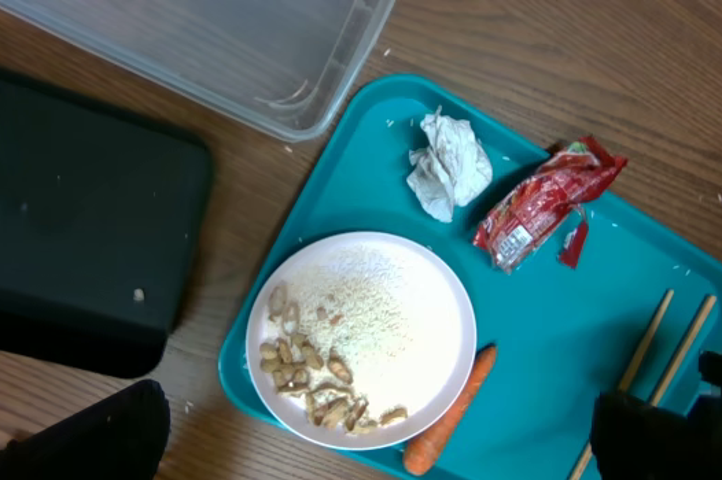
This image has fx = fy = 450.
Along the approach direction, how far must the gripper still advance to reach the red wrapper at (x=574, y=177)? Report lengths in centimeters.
27.0 centimeters
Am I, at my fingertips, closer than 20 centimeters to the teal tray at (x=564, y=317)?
nope
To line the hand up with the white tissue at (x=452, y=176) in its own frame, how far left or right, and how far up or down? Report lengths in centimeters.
5.2 centimeters to the right and 2.4 centimeters down
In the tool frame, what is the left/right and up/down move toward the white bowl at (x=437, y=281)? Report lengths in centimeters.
4.6 centimeters to the right and 11.4 centimeters down
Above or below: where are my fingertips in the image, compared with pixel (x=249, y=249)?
below
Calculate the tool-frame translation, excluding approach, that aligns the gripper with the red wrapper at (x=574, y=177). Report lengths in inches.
6.0 inches to the right and 1.3 inches down
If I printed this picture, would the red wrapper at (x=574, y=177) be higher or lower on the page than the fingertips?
higher
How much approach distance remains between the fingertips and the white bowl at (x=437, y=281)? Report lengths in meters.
0.246 meters
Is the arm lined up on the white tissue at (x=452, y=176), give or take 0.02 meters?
nope
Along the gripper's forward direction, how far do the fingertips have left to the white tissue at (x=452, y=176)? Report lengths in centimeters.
24.6 centimeters
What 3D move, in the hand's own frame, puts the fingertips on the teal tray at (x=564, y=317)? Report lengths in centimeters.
16.4 centimeters to the right, 16.0 centimeters down and 26.1 centimeters forward
